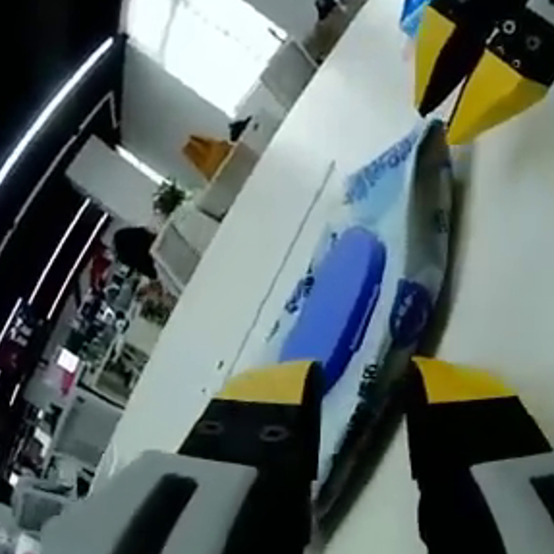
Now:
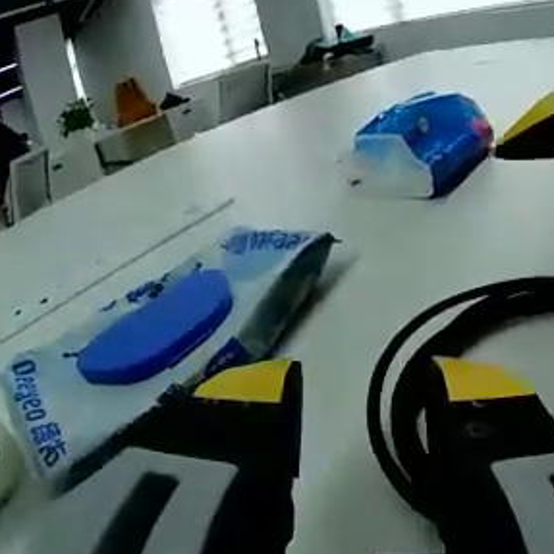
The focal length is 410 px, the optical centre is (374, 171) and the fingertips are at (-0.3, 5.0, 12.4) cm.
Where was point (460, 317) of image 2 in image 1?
out of view
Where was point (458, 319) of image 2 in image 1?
out of view
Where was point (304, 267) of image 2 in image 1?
[430, 167]
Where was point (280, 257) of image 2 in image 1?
[402, 172]
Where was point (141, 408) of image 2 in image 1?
[349, 410]
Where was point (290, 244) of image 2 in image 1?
[404, 154]
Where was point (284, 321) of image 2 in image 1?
[445, 228]
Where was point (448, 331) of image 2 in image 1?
out of view
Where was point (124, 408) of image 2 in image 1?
[333, 421]
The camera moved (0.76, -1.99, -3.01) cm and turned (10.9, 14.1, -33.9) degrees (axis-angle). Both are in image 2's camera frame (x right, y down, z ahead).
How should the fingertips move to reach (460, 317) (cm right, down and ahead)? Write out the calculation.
Same point in image 1: out of view, so can't triangulate
Estimated depth ~ 17.3 cm
Right of the camera ~ 3.9 cm
Down from the camera ~ 6.6 cm
From the fingertips = (right, down, depth) - fingertips = (3.9, 6.6, 17.3) - (-0.3, 5.0, 12.4) = (4.2, 1.6, 4.9) cm
Between the fingers? no
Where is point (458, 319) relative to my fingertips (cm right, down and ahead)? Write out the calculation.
Same point in image 1: out of view, so can't triangulate
Estimated depth ~ 17.3 cm
Right of the camera ~ 3.8 cm
Down from the camera ~ 6.7 cm
From the fingertips = (right, down, depth) - fingertips = (3.8, 6.7, 17.3) - (-0.3, 5.0, 12.4) = (4.1, 1.7, 4.9) cm
Between the fingers? no
